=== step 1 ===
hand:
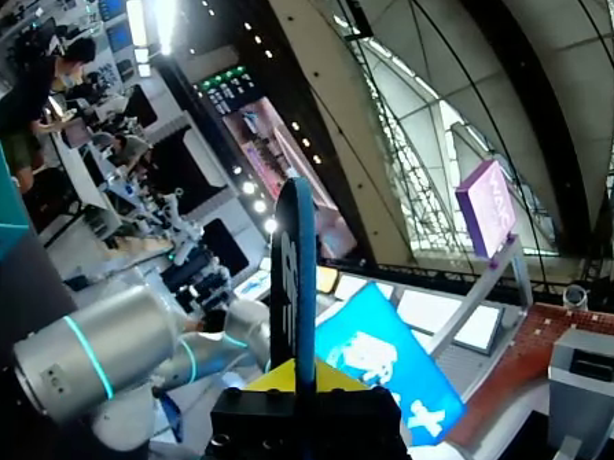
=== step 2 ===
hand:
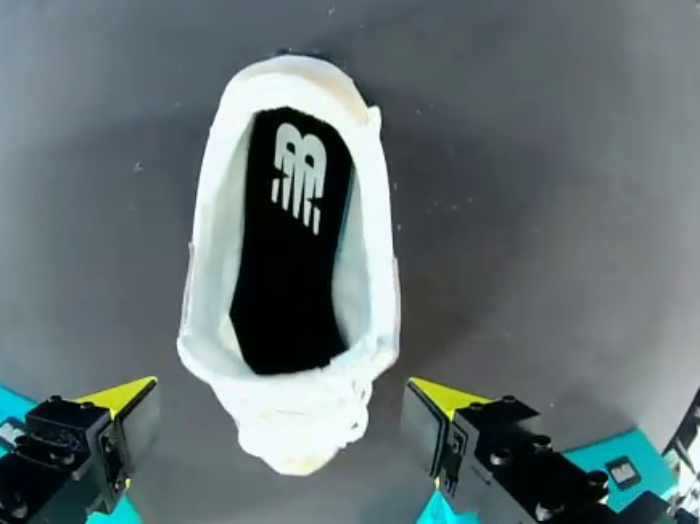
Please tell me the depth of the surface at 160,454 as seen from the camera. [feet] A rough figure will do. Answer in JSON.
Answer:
{"value_ft": 1}
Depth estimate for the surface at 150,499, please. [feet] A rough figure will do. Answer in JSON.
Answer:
{"value_ft": 1}
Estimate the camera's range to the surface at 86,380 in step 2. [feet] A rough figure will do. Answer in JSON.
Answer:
{"value_ft": 1}
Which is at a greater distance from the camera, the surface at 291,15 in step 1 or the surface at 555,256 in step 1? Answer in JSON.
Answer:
{"value": "surface at 291,15 in step 1"}
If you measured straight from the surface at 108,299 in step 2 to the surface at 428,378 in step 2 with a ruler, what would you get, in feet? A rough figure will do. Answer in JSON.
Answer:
{"value_ft": 1}
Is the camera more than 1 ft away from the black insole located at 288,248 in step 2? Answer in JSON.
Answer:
{"value": false}
